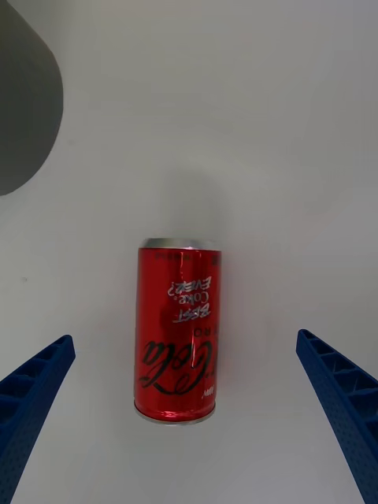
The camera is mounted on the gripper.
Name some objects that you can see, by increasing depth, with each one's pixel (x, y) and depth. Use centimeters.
red soda can: [179, 280], 17.2 cm
gray cylindrical object: [31, 88], 22.5 cm

